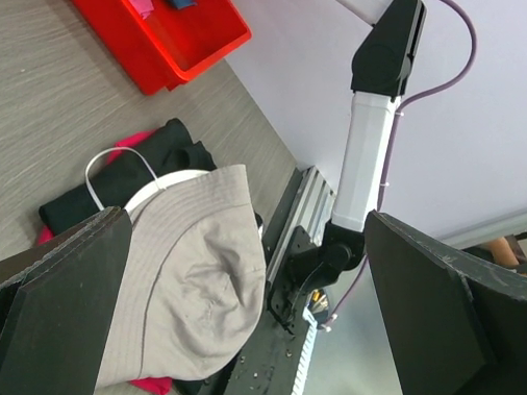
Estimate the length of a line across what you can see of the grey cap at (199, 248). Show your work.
Real size ≈ 23.9 cm
Endpoints: (173, 377), (215, 171)
Apparent size = √((215 − 173)² + (377 − 171)²) = 210 px
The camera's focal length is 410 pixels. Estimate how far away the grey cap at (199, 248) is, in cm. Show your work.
Distance from the camera = focal length × real size / apparent size = 410 × 23.9 / 210 = 46.7 cm
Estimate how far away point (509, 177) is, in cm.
80.6
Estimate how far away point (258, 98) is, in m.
0.880
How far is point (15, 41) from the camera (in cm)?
44.3
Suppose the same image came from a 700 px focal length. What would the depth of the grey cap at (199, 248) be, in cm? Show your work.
Distance from the camera = focal length × real size / apparent size = 700 × 23.9 / 210 = 79.7 cm
